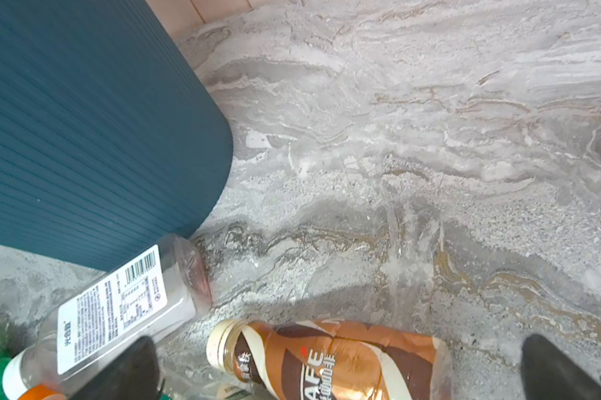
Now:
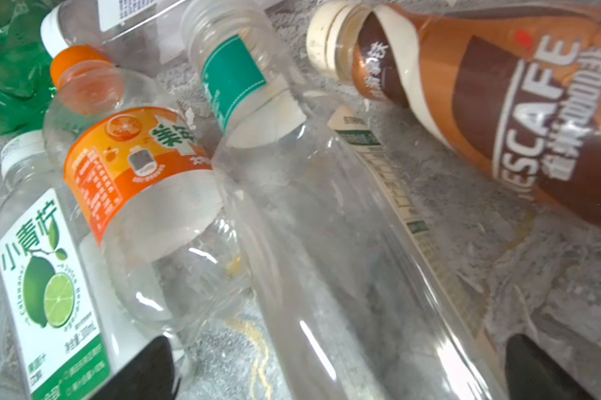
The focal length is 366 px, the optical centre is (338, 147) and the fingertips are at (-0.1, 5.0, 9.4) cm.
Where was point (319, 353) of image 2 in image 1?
out of view
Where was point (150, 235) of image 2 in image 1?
out of view
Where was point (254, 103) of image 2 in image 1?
out of view
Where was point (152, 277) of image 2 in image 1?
out of view
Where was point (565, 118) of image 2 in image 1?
[323, 393]
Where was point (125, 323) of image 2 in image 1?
out of view
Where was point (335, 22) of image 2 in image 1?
[223, 337]
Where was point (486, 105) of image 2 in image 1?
[294, 389]
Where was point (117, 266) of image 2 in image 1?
out of view
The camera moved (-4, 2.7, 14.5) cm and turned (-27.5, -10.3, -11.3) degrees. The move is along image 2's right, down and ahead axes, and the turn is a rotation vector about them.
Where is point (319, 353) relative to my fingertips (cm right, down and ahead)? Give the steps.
In image 1: out of view, so can't triangulate
Estimated depth ≈ 10.8 cm
Right of the camera ≈ -0.5 cm
Down from the camera ≈ 5.7 cm
From the fingertips = (right, down, depth) − fingertips = (-0.5, 5.7, 10.8) − (-0.1, 5.0, 9.4) = (-0.4, 0.7, 1.4) cm
Would closing now pinch that exact spot? maybe
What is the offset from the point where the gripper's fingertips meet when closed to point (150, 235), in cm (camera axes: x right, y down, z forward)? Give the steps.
In image 1: out of view, so can't triangulate
Estimated depth ≈ 13.9 cm
Right of the camera ≈ -7.1 cm
Down from the camera ≈ 3.1 cm
From the fingertips = (right, down, depth) − fingertips = (-7.1, 3.1, 13.9) − (-0.1, 5.0, 9.4) = (-7.0, -1.9, 4.5) cm
Would closing now pinch that exact spot? no
